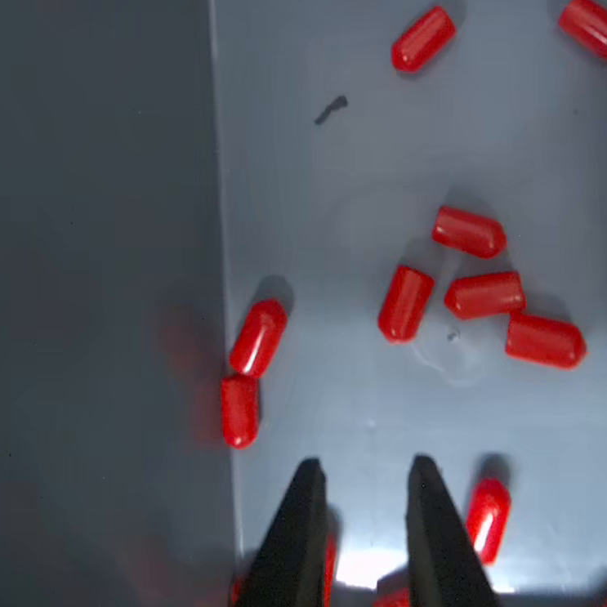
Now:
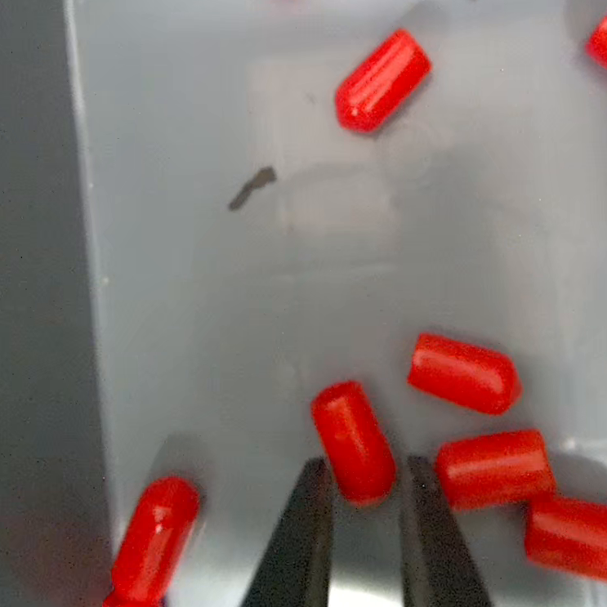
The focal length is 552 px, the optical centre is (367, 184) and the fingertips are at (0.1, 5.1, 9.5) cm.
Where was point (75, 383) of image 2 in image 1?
[209, 234]
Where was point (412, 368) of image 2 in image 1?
[434, 228]
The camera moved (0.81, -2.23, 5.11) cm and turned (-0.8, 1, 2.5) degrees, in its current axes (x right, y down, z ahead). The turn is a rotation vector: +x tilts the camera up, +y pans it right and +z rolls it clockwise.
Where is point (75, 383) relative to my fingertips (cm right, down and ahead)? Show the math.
In image 1: (209, 234)
Lens distortion: small
Corrected for the turn = (209, 234) rotated by (0.8, -1, -2.5) degrees = (201, 234)
Parallax in y = 234 − 383 = -149 px
Pixels from centre = 234 − 184 = 50 px
Depth = (focal length × move down − pixels from centre × move ahead) ÷ parallax = (552 × (-2.23) − 50 × 5.11) ÷ (-149) = (-1230.96 − 255.5) ÷ (-149) = -1486.46 ÷ (-149) = 10.0 cm
Right of the camera ≈ -5.3 cm
Down from the camera ≈ 3.4 cm
From the fingertips = (right, down, depth) − fingertips = (-5.3, 3.4, 10.0) − (0.1, 5.1, 9.5) = (-5.4, -1.7, 0.5) cm
Between the fingers? no
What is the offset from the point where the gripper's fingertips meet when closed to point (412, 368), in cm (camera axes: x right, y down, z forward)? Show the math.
In image 1: (434, 228)
Lens distortion: small
Corrected for the turn = (434, 228) rotated by (0.8, -1, -2.5) degrees = (426, 217)
Parallax in y = 217 − 368 = -151 px
Pixels from centre = 217 − 184 = 33 px
Depth = (focal length × move down − pixels from centre × move ahead) ÷ parallax = (552 × (-2.23) − 33 × 5.11) ÷ (-151) = (-1230.96 − 168.63) ÷ (-151) = -1399.59 ÷ (-151) = 9.3 cm
Right of the camera ≈ 0.7 cm
Down from the camera ≈ 2.9 cm
From the fingertips = (right, down, depth) − fingertips = (0.7, 2.9, 9.3) − (0.1, 5.1, 9.5) = (0.6, -2.2, -0.2) cm
Between the fingers? no
